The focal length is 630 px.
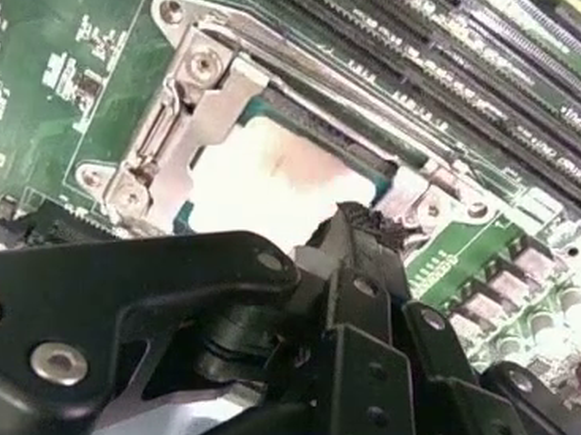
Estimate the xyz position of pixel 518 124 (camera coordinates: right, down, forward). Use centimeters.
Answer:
(5.6, -2.3, 15.6)

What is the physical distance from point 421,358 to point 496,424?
21 mm

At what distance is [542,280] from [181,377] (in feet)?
0.406

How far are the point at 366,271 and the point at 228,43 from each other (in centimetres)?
6.5

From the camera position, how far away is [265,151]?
163 mm

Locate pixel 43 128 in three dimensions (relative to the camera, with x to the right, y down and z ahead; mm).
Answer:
(-67, -24, 177)

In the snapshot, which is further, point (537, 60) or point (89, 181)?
point (89, 181)

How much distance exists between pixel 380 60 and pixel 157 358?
90 millimetres

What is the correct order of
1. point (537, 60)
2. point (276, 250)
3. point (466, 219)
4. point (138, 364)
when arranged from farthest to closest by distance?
point (466, 219)
point (537, 60)
point (276, 250)
point (138, 364)

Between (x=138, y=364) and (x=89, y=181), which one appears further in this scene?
(x=89, y=181)

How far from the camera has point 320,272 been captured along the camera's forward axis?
0.413ft

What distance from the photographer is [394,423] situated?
0.080 m

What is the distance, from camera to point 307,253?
0.131 meters

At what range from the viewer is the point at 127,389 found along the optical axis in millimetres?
91

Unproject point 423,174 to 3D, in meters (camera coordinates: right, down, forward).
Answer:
(0.035, -0.011, 0.166)

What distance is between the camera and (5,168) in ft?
0.610

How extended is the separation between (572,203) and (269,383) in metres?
0.101

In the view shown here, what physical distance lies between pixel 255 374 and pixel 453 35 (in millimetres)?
90

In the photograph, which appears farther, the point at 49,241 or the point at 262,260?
the point at 49,241

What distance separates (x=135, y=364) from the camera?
93 mm

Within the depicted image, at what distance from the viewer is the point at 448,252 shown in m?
0.183

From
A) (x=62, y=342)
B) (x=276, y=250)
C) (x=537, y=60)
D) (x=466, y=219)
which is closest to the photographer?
(x=62, y=342)

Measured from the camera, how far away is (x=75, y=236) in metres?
0.191
